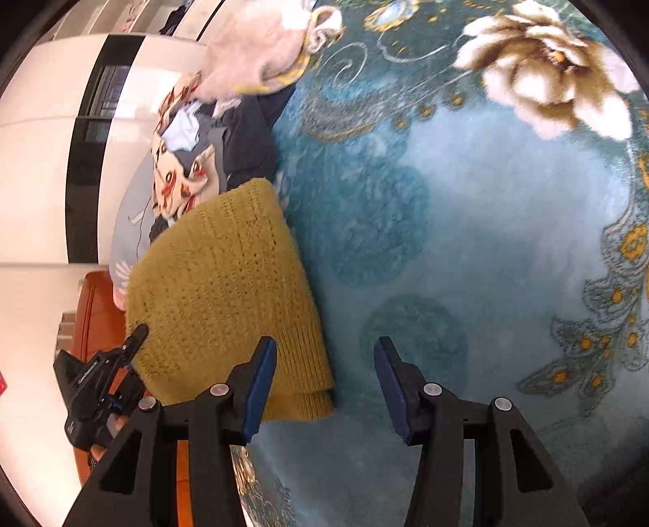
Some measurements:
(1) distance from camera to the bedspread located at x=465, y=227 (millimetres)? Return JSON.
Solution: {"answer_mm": 146}
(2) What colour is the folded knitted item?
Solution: The folded knitted item is mustard yellow.
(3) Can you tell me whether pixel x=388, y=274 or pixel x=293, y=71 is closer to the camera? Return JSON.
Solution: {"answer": "pixel x=388, y=274"}
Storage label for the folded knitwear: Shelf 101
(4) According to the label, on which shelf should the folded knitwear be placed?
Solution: Shelf 101
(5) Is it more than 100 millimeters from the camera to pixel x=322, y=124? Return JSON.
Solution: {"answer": true}
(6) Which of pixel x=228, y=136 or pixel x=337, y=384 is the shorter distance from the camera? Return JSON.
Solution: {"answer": "pixel x=337, y=384"}
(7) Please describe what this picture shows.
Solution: The picture shows black gripper jaws above a floral-patterned bedspread, with a folded knitted garment and a pile of assorted clothing lying on and beside it.
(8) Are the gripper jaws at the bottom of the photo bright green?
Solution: No, the gripper jaws are black.
